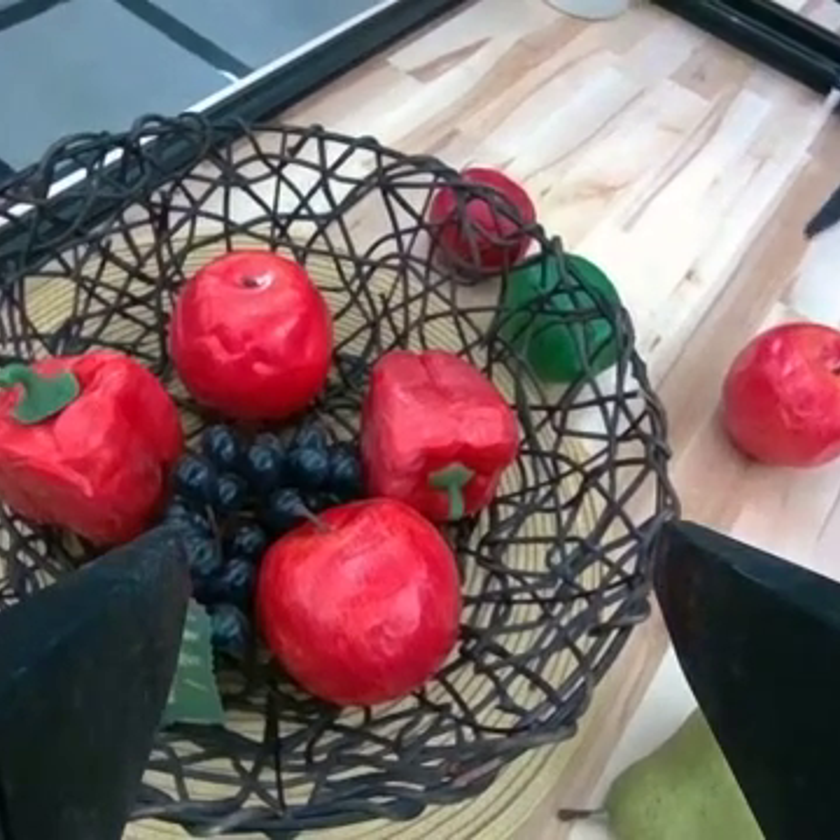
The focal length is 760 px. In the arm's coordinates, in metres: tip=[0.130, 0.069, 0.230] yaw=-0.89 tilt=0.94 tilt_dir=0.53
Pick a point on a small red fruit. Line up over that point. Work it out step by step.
Small red fruit: at (248, 325)
Where the gripper would land: (279, 774)
Gap right in the image ≈ -0.027 m
Gap up in the image ≈ 0.180 m
Image right, in the arm's axes = (cos(yaw), sin(yaw)) = (cos(-0.89), sin(-0.89)) = (0.629, -0.777)
Image up, in the arm's axes = (-sin(yaw), cos(yaw)) = (0.777, 0.629)
Move = gap right × image right + gap up × image up = -0.027 × (0.629, -0.777) + 0.180 × (0.777, 0.629) = (0.123, 0.134) m
New position = tip + move = (0.130, 0.069) + (0.123, 0.134) = (0.253, 0.203) m
Distance to move = √(0.123² + 0.134²) = 0.182 m
Lined up before the move (within 0.02 m)? 0.182 ≥ 0.02, so no
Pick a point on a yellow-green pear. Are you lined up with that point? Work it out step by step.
Yellow-green pear: at (675, 801)
Where the gripper would land: (279, 774)
Gap right in the image ≈ 0.159 m
Gap up in the image ≈ -0.007 m
Image right, in the arm's axes = (cos(yaw), sin(yaw)) = (cos(-0.89), sin(-0.89)) = (0.629, -0.777)
Image up, in the arm's axes = (-sin(yaw), cos(yaw)) = (0.777, 0.629)
Move = gap right × image right + gap up × image up = 0.159 × (0.629, -0.777) + (-0.007) × (0.777, 0.629) = (0.095, -0.128) m
New position = tip + move = (0.130, 0.069) + (0.095, -0.128) = (0.225, -0.059) m
Distance to move = √(0.095² + (-0.128)²) = 0.159 m
Lined up (within 0.02 m)? 0.159 ≥ 0.02, so no
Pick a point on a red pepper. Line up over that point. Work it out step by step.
Red pepper: at (435, 416)
Where the gripper would land: (279, 774)
Gap right in the image ≈ 0.058 m
Gap up in the image ≈ 0.141 m
Image right, in the arm's axes = (cos(yaw), sin(yaw)) = (cos(-0.89), sin(-0.89)) = (0.629, -0.777)
Image up, in the arm's axes = (-sin(yaw), cos(yaw)) = (0.777, 0.629)
Move = gap right × image right + gap up × image up = 0.058 × (0.629, -0.777) + 0.141 × (0.777, 0.629) = (0.146, 0.044) m
New position = tip + move = (0.130, 0.069) + (0.146, 0.044) = (0.276, 0.113) m
Distance to move = √(0.146² + 0.044²) = 0.152 m
Lined up before the move (within 0.02 m)? 0.152 ≥ 0.02, so no
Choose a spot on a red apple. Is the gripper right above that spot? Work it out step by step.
Red apple: at (803, 383)
Where the gripper would land: (279, 774)
Gap right in the image ≈ 0.268 m
Gap up in the image ≈ 0.192 m
Image right, in the arm's axes = (cos(yaw), sin(yaw)) = (cos(-0.89), sin(-0.89)) = (0.629, -0.777)
Image up, in the arm's axes = (-sin(yaw), cos(yaw)) = (0.777, 0.629)
Move = gap right × image right + gap up × image up = 0.268 × (0.629, -0.777) + 0.192 × (0.777, 0.629) = (0.318, -0.087) m
New position = tip + move = (0.130, 0.069) + (0.318, -0.087) = (0.448, -0.018) m
Distance to move = √(0.318² + (-0.087)²) = 0.330 m
Lined up (within 0.02 m)? 0.330 ≥ 0.02, so no
